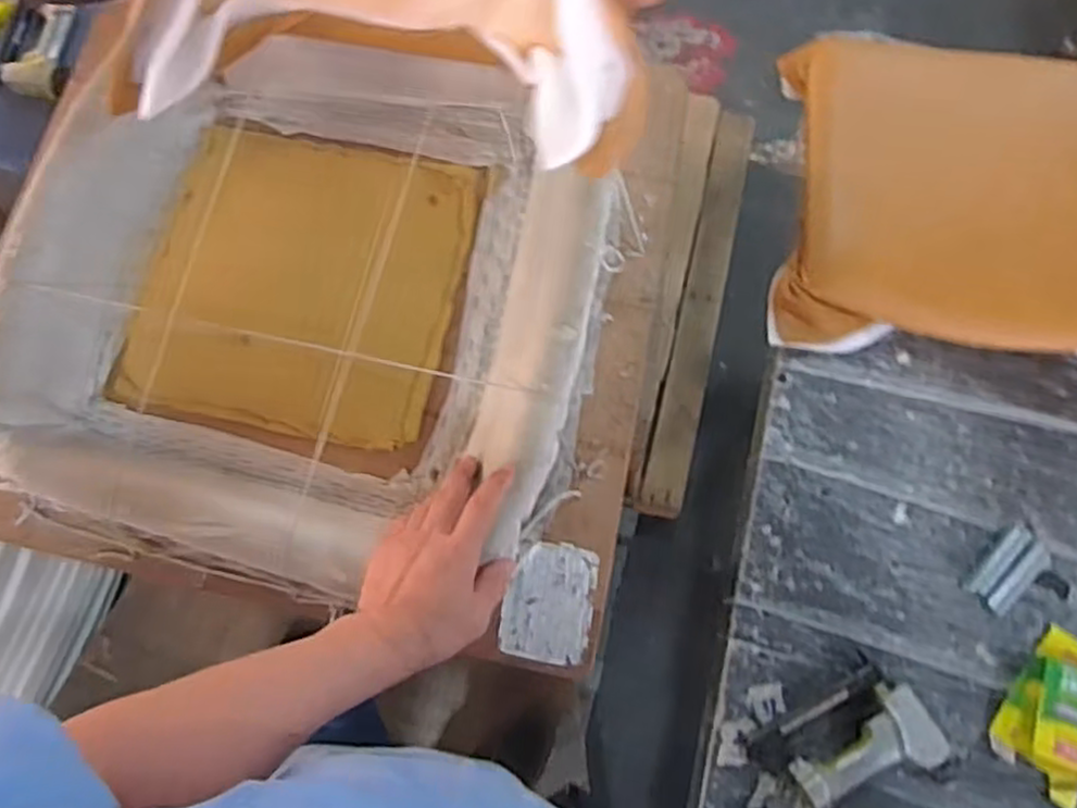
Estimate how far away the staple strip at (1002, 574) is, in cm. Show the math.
Opposite edges: (1038, 536), (979, 599)
True size ≈ 10.6 cm
Apparent size = √((1038 − 979)² + (599 − 536)²) = 86 px
Focal length ≈ 790 px
Depth = focal length × true size / apparent size = 790 × 10.6 / 86 = 97.4 cm
